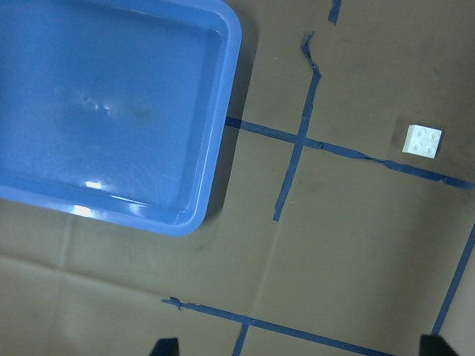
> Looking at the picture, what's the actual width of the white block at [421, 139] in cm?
About 3.5 cm
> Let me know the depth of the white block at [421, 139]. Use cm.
About 44.1 cm
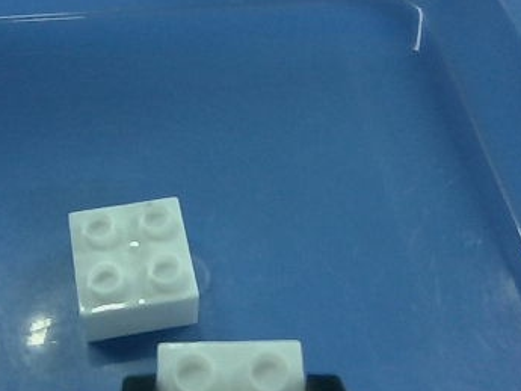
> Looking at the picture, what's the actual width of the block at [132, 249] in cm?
About 3.1 cm
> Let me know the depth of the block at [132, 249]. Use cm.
About 19.3 cm
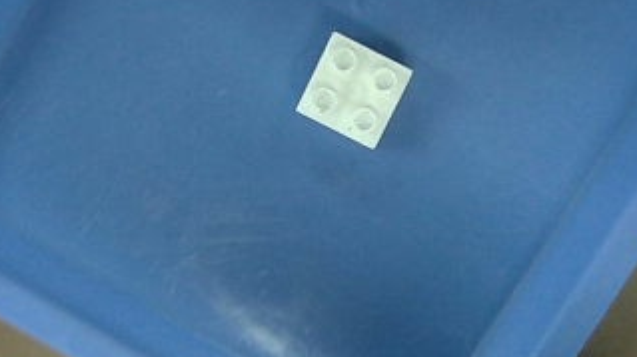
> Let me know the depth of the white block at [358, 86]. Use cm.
About 33.4 cm
